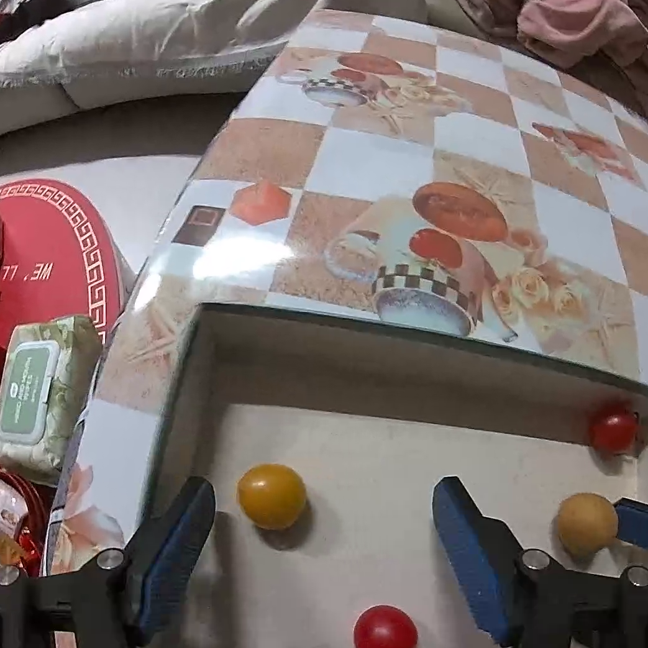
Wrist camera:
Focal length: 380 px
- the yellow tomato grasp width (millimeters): 23
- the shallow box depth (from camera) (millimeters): 122
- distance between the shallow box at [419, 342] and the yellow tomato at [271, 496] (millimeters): 69
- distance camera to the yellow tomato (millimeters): 118
